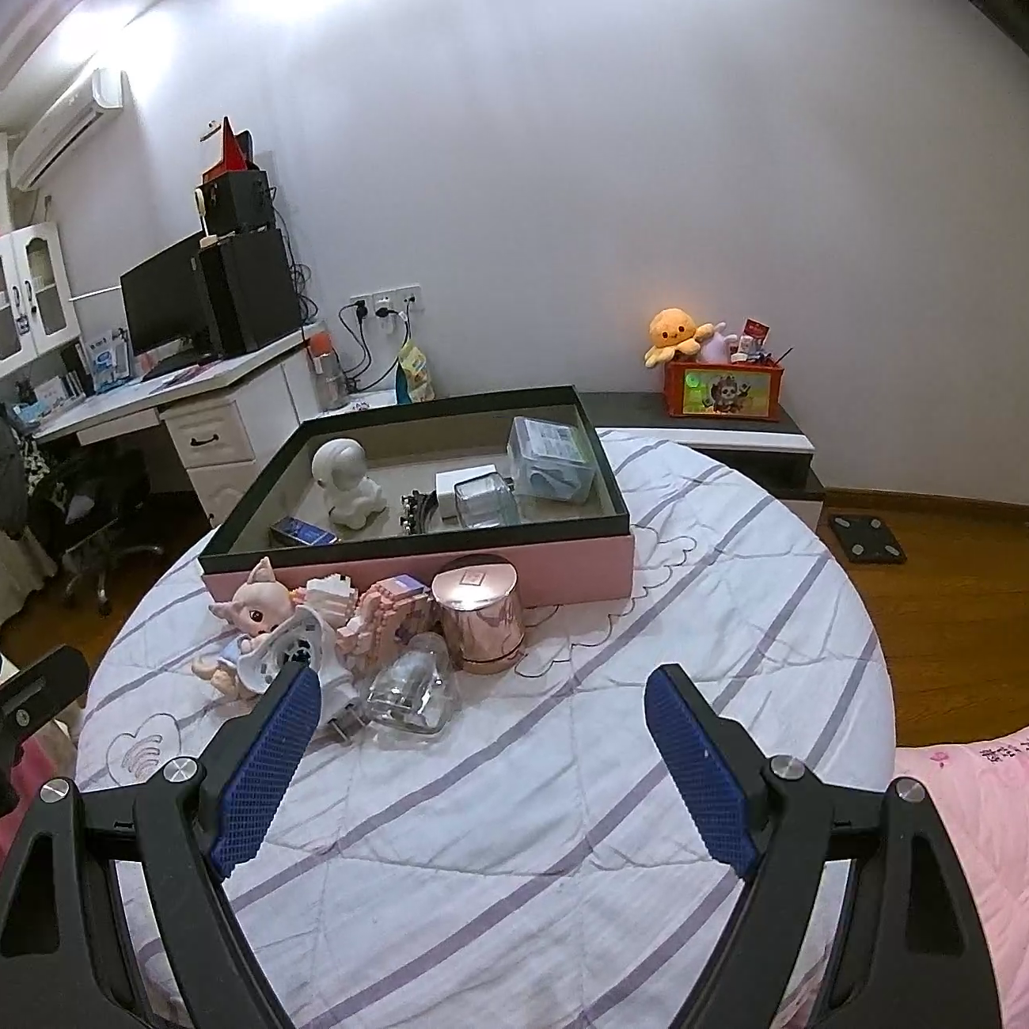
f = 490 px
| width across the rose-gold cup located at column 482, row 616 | 42 millimetres |
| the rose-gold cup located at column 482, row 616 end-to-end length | 65 millimetres |
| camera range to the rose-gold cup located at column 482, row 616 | 240 millimetres |
